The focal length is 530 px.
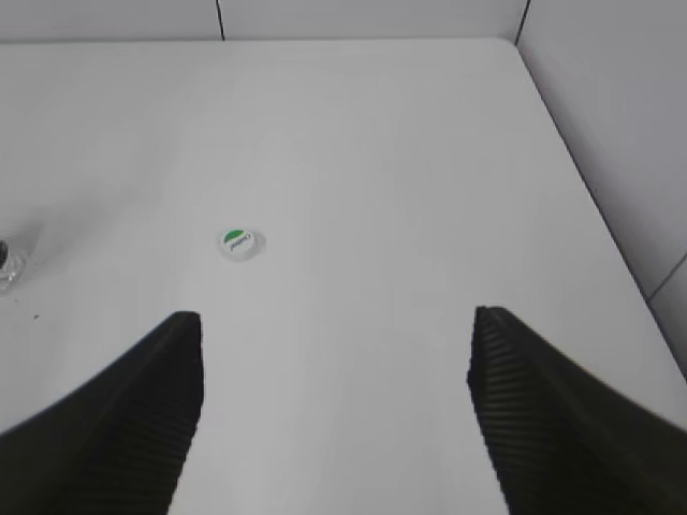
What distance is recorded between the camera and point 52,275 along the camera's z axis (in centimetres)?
45.6

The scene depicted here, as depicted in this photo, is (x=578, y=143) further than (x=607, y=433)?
Yes

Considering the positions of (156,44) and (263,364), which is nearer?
(263,364)

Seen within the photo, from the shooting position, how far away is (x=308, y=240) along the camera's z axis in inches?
19.09

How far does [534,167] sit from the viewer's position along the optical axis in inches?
21.69

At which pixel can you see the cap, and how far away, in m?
(240, 243), 0.470 m

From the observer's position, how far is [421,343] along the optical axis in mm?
423

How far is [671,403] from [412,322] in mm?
199

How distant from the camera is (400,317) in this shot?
43.8cm

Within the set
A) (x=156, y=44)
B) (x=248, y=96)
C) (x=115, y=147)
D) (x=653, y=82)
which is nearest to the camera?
(x=653, y=82)

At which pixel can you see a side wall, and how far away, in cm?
[611, 129], 53.6 cm

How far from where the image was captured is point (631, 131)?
0.507 meters

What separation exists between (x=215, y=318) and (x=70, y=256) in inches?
5.85

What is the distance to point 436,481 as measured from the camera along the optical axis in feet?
1.179

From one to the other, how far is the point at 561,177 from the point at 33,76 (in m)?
0.610

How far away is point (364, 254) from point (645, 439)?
40.7 cm

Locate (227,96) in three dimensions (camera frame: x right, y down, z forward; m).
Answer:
(-0.138, -0.165, 0.613)

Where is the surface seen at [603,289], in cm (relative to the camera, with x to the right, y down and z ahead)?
(22.3, 4.4, 45.9)

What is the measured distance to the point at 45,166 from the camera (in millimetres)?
536
